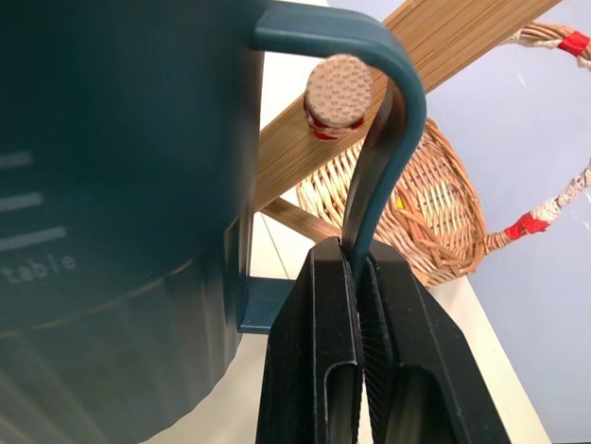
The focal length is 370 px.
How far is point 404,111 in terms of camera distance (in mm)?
64

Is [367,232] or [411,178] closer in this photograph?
[367,232]

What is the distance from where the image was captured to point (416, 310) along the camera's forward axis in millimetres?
67

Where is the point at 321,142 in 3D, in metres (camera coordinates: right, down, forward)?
(0.008, -0.024, 0.114)

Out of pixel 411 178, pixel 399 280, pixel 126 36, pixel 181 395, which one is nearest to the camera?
pixel 126 36

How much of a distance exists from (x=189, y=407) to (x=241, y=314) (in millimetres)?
36

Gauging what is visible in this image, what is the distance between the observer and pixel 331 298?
0.224 feet

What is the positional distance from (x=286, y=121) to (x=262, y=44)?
0.168 ft

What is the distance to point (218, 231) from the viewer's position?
74 mm

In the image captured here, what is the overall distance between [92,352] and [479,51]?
117 mm

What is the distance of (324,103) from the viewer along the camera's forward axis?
6.0 cm

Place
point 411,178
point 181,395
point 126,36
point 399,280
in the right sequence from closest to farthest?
point 126,36 → point 399,280 → point 181,395 → point 411,178

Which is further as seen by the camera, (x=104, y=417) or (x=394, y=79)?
(x=104, y=417)

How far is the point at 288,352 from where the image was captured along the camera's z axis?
2.43 inches

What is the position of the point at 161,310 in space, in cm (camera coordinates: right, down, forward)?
(-2.6, 1.7, 7.2)

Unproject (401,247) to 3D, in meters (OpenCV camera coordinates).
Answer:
(0.090, 0.022, 0.317)

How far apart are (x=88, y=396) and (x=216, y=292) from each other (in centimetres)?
3.5

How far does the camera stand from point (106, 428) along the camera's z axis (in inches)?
3.59

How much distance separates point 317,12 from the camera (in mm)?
61

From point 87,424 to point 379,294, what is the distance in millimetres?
75

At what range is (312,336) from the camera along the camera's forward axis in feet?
0.203

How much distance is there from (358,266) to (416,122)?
0.032 meters

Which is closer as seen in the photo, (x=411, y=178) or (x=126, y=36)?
(x=126, y=36)
